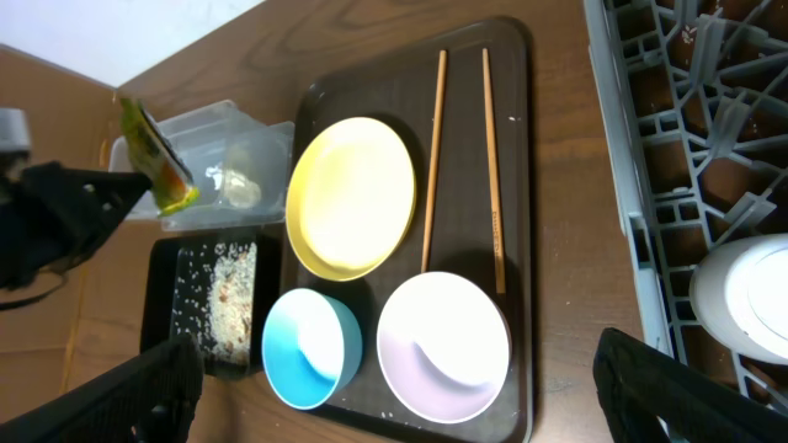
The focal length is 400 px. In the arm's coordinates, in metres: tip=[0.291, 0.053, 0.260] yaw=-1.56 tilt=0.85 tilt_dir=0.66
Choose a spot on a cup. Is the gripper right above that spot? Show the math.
Cup: pixel (313, 346)
Where the gripper would land: (584, 325)
Offset right in the picture ≈ -0.284 m
Offset up in the picture ≈ -0.031 m
Picture right, in the arm's axes = (cos(yaw), sin(yaw)) = (cos(-1.56), sin(-1.56)) = (0.011, -1.000)
Picture up, in the arm's axes = (-sin(yaw), cos(yaw)) = (1.000, 0.011)
Move = offset right × picture right + offset up × picture up = -0.284 × (0.011, -1.000) + (-0.031) × (1.000, 0.011) = (-0.034, 0.284) m
Target = tip + move = (0.291, 0.053) + (-0.034, 0.284) = (0.257, 0.337) m
Distance to move = √((-0.034)² + 0.284²) = 0.286 m
Lined up (within 0.02 m)? 0.286 ≥ 0.02, so no
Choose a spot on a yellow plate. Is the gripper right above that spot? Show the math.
Yellow plate: pixel (351, 196)
Where the gripper would land: (584, 325)
Offset right in the picture ≈ -0.233 m
Offset up in the picture ≈ 0.138 m
Picture right, in the arm's axes = (cos(yaw), sin(yaw)) = (cos(-1.56), sin(-1.56)) = (0.011, -1.000)
Picture up, in the arm's axes = (-sin(yaw), cos(yaw)) = (1.000, 0.011)
Move = offset right × picture right + offset up × picture up = -0.233 × (0.011, -1.000) + 0.138 × (1.000, 0.011) = (0.135, 0.235) m
Target = tip + move = (0.291, 0.053) + (0.135, 0.235) = (0.426, 0.288) m
Distance to move = √(0.135² + 0.235²) = 0.271 m
Lined up (within 0.02 m)? 0.271 ≥ 0.02, so no
